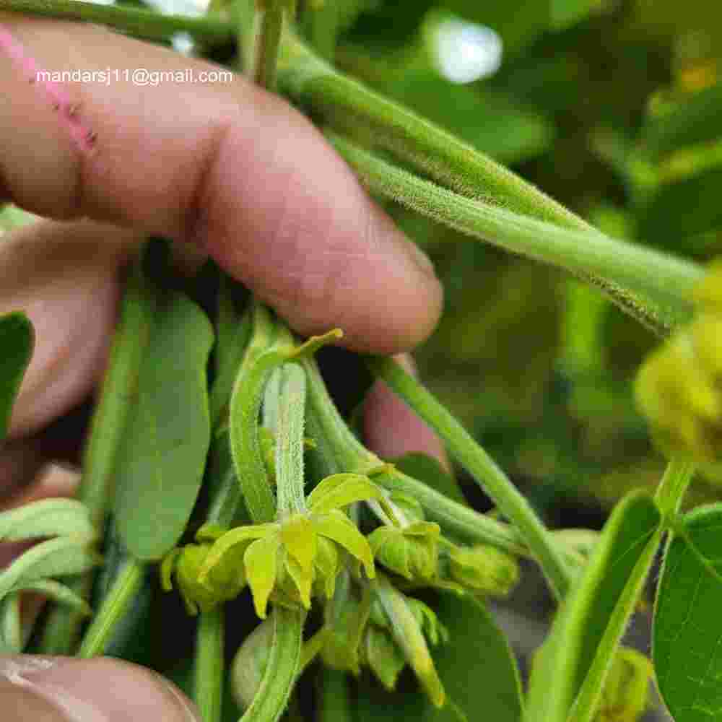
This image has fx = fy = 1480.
What depth would a depth sensor at the camera report for the green leaf at x=165, y=431?
A) 11 cm
B) 19 cm
C) 33 cm
Answer:
B)
Measure the yellow flower at x=296, y=546 for me, longest side. Round it.
Answer:
2 cm
Checking: how far is the yellow flower at x=296, y=546 from my camera right now?
A) 69 cm
B) 149 cm
C) 15 cm
D) 32 cm
Answer:
C)
Longest visible extent of the green leaf at x=165, y=431?
A) 2 cm
B) 3 cm
Answer:
B)
how wide would u say the green leaf at x=165, y=431 is
Round it.
Answer:
1 cm
